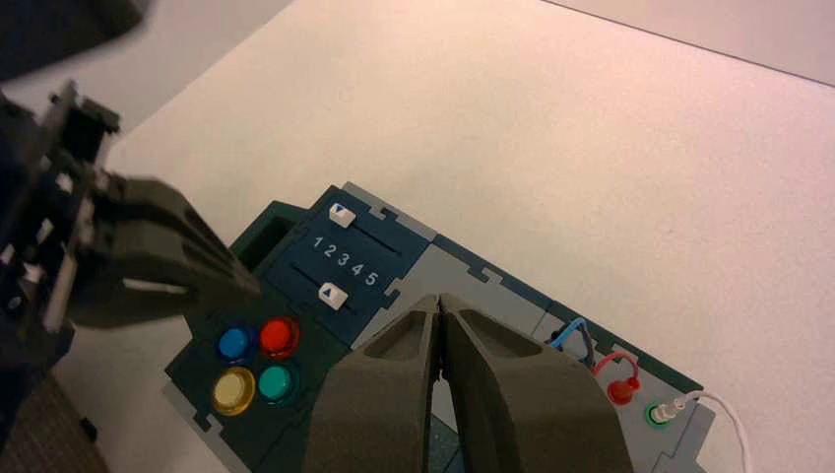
<question>Give your best guess for how wide the small glossy teal-green domed button at (277, 378) is.</question>
<answer>Approximately 0.9 inches.</answer>
<question>Give your best guess for how wide the red button at (280, 330) is.</question>
<answer>Approximately 1.1 inches.</answer>
<question>The small glossy teal-green domed button at (277, 378) and the red button at (280, 330): distance?</question>
<answer>Approximately 1.4 inches.</answer>
